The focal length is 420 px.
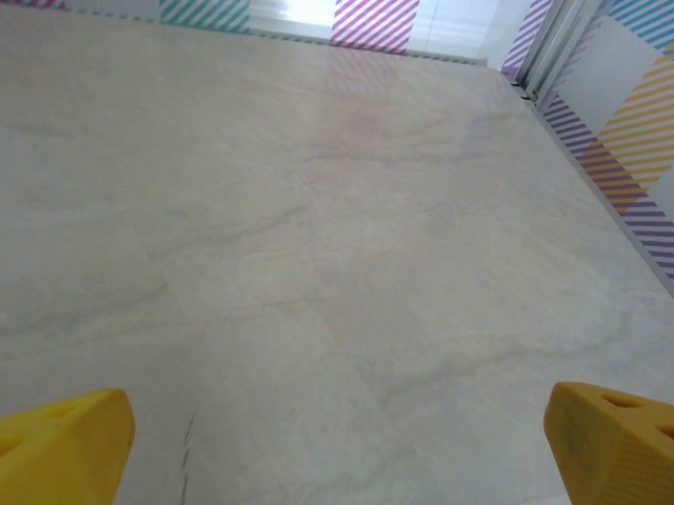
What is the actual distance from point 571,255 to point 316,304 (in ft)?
0.603

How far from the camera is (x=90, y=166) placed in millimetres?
250

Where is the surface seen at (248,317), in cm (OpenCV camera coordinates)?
(-4.1, 3.1, 20.3)

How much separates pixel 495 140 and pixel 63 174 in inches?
12.93

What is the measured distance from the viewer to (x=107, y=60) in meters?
0.332

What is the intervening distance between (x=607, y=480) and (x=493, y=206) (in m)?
0.245

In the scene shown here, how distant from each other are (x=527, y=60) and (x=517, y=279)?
370mm

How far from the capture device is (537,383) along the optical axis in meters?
0.209

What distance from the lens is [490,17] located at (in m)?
0.458

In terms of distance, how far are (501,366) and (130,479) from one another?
0.573ft

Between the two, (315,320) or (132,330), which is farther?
(315,320)

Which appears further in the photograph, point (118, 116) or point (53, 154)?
point (118, 116)

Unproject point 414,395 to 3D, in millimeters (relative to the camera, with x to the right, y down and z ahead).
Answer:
(38, 66, 193)

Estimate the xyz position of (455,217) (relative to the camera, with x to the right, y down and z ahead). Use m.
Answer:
(0.084, -0.025, 0.282)

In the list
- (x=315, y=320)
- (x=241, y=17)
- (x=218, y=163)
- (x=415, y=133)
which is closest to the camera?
(x=315, y=320)

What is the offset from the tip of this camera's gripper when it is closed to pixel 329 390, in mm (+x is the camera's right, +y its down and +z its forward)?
(-3, 27, 93)

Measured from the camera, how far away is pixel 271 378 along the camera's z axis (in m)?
0.185

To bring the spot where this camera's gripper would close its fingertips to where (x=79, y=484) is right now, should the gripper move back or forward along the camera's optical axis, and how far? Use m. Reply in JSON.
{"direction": "back", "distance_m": 0.017}

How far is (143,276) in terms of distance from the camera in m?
0.207

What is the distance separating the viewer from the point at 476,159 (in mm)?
336

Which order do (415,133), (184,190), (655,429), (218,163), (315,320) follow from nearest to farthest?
(655,429) < (315,320) < (184,190) < (218,163) < (415,133)

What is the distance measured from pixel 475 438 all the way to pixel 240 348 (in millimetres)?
114

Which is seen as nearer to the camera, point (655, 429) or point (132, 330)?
point (655, 429)

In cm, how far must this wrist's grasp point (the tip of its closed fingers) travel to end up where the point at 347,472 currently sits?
9.0

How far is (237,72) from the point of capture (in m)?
0.357

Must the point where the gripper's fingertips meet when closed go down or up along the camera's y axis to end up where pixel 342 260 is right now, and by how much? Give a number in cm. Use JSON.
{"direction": "up", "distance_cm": 3.1}

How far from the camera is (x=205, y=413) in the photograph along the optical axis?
6.70 inches
